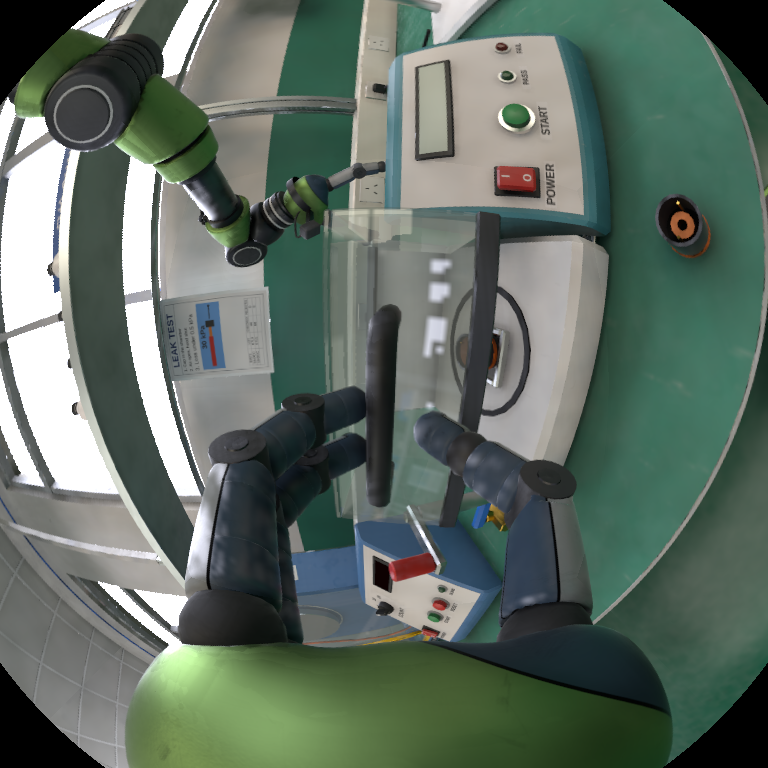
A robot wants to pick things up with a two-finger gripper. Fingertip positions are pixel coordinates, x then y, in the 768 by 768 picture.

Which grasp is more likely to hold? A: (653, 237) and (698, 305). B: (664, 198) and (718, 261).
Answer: B

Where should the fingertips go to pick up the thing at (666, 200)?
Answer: [[661, 254], [713, 207]]

